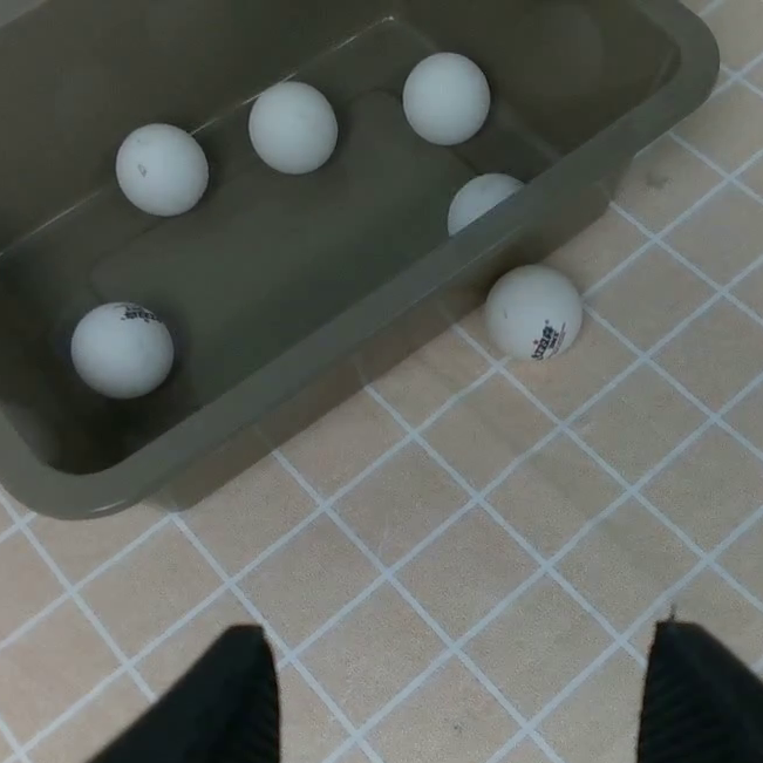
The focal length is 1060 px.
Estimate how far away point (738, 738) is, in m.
0.09
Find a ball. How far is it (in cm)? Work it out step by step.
Location: (448, 97)
Endpoints: (446, 53), (446, 144)
Span in the image = 144 - 53 = 91 px
Actual span ≈ 4.0 cm
Depth = focal length × actual span / span in the image = 1060 × 4.0 / 91 = 46.6 cm
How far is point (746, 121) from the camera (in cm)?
50.3
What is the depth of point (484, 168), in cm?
49.6
